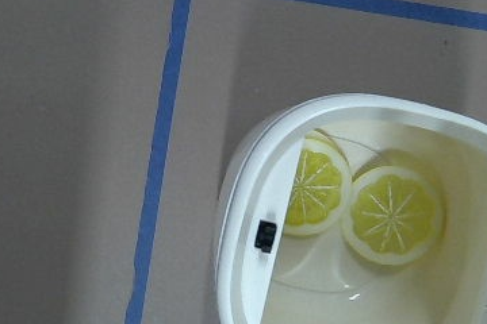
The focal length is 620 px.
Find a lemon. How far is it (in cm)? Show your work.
Location: (394, 218)
Endpoints: (381, 264), (408, 169)
Size in the image = √((408 − 381)² + (264 − 169)²) = 99 px
Real size ≈ 5.9 cm
Distance from the camera = focal length × real size ÷ size in the image = 620 × 5.9 ÷ 99 = 36.9 cm
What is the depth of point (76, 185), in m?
0.39
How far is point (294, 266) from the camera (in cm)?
38.5
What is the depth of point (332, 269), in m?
0.39
